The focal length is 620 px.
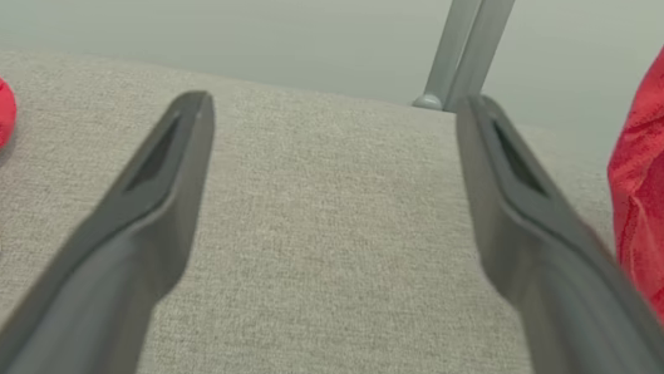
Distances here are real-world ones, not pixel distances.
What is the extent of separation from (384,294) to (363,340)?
0.030 metres

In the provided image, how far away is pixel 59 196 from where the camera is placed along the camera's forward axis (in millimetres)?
310

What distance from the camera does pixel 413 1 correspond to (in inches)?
28.63

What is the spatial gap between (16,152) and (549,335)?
326 mm

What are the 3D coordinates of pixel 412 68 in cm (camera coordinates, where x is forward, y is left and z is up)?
(78.2, -10.4, 15.3)

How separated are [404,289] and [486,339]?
1.66 inches

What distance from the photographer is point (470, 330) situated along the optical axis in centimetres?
29.5

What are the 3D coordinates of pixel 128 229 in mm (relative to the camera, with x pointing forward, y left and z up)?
(77, 25, -5)

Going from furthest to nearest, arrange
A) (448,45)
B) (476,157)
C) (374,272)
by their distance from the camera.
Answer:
1. (448,45)
2. (374,272)
3. (476,157)

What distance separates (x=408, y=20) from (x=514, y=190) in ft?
2.264

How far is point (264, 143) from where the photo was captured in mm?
384

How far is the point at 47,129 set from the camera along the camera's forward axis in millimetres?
355

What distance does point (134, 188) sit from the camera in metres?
0.085

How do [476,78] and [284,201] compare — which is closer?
[284,201]

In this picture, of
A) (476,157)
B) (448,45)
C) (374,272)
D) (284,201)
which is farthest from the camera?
(448,45)

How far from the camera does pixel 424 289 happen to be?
1.014 feet

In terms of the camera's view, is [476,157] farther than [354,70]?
No

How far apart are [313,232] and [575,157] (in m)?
0.241

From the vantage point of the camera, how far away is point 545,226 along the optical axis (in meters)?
0.081

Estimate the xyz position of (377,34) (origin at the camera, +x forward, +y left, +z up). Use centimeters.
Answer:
(75.1, -5.7, 19.1)

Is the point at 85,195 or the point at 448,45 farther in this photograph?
the point at 448,45

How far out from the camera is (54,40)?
0.738 m

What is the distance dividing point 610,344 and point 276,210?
271 millimetres
